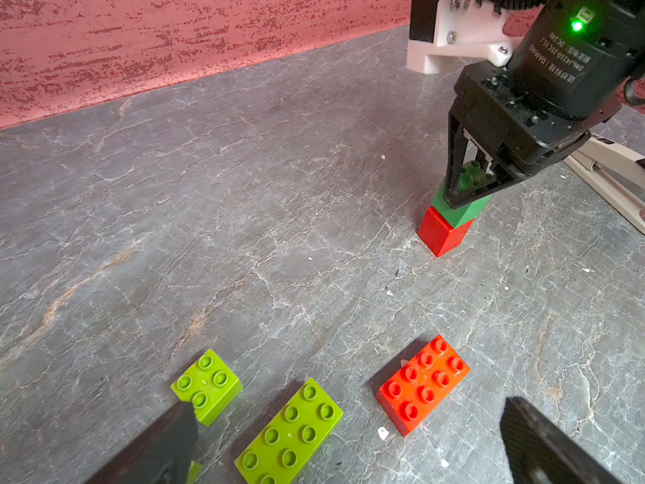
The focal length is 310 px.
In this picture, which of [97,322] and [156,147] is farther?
[156,147]

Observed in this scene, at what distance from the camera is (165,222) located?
323 mm

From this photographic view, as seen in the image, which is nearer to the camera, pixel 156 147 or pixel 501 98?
pixel 501 98

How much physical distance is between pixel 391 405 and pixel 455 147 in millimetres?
176

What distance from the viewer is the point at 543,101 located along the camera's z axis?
16.2 centimetres

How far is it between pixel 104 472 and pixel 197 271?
22.8cm

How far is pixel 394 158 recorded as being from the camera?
1.281 ft

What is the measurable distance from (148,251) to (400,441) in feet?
0.85

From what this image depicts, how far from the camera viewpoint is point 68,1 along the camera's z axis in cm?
38.1

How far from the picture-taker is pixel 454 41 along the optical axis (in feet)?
0.68

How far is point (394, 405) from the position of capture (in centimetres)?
21.0

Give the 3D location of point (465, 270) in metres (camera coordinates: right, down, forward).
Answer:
(0.139, 0.026, 0.294)

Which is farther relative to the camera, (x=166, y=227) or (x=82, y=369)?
(x=166, y=227)

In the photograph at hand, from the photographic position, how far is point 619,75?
137 millimetres

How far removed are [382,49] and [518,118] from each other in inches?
19.25

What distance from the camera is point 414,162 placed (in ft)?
1.27

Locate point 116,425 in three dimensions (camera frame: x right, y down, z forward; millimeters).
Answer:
(-135, 114, 222)
